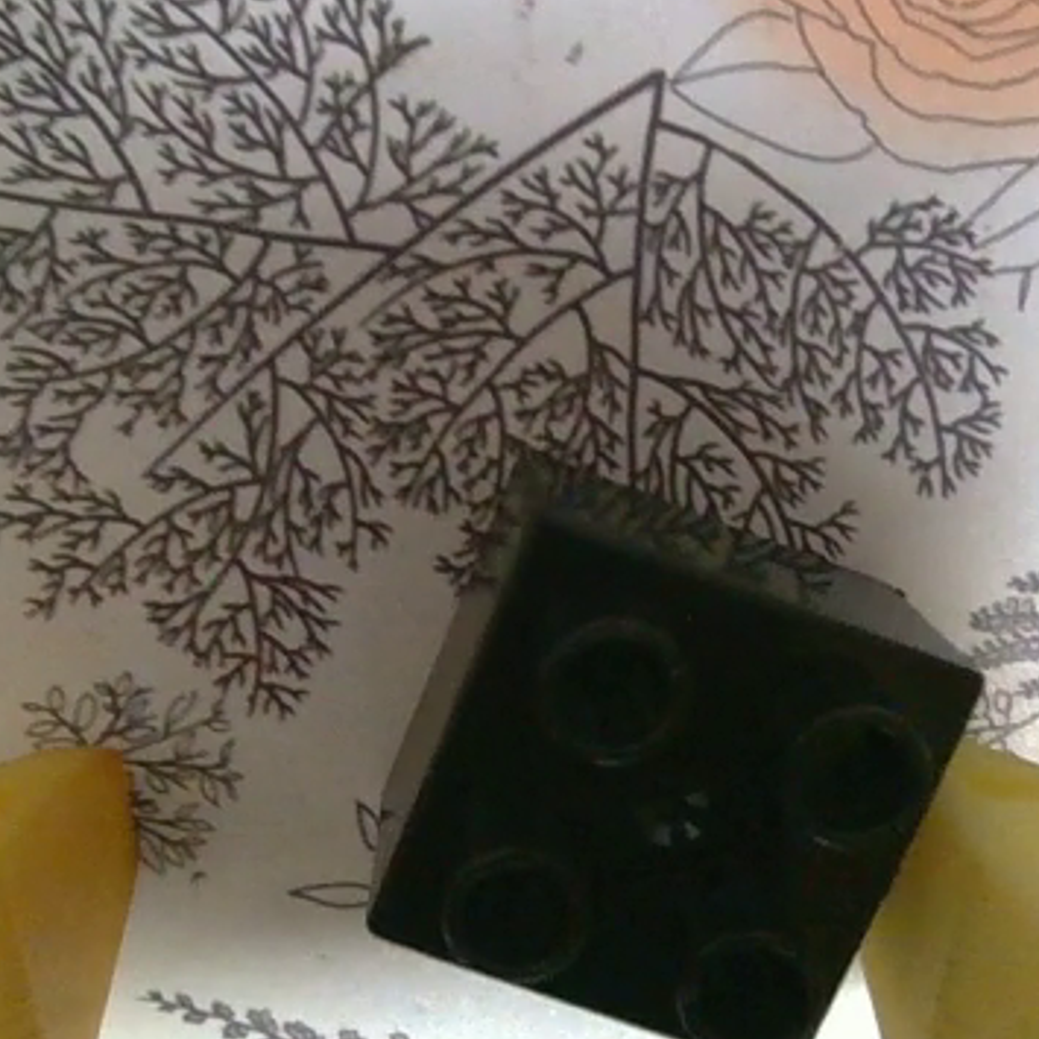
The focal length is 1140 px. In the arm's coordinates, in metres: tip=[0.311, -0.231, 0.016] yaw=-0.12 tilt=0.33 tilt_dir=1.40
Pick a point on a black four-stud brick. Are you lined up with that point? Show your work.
Black four-stud brick: pixel (671, 829)
Going straight down, the gripper lands at: (482, 793)
Gap right in the picture ≈ 0.012 m
Gap up in the picture ≈ 0.006 m (measured parallel to the ground, though from here the point appears below the landing spot)
Picture right, in the arm's axes = (cos(yaw), sin(yaw)) = (cos(-0.12), sin(-0.12)) = (0.993, -0.120)
Picture up, in the arm's axes = (-sin(yaw), cos(yaw)) = (0.120, 0.993)
Move = gap right × picture right + gap up × picture up = 0.012 × (0.993, -0.120) + 0.006 × (0.120, 0.993) = (0.013, 0.005) m
Target = tip + move = (0.311, -0.231) + (0.013, 0.005) = (0.324, -0.226) m
Distance to move = √(0.013² + 0.005²) = 0.014 m
Lined up (within 0.02 m)? 0.014 < 0.02, so yes
